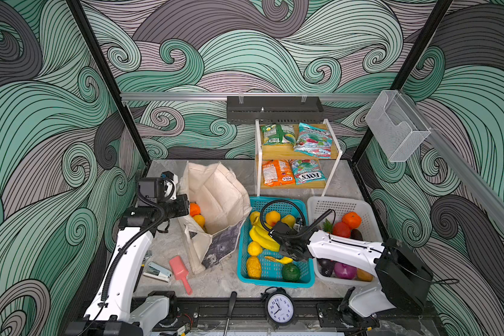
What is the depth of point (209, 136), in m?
1.164
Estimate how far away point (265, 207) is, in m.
0.815
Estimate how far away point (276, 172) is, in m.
0.934
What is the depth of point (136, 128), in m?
1.104
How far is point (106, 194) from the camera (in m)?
0.913
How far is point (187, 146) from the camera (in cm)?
122.2
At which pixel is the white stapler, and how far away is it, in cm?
(154, 271), 83.2 cm
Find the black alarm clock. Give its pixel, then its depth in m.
(279, 309), 0.742 m
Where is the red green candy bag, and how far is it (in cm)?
(312, 141), 78.2 cm
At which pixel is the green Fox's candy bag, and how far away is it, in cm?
(304, 171), 93.3 cm
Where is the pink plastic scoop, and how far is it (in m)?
(180, 269), 0.830 m
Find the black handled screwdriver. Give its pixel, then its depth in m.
(234, 294), 0.780 m
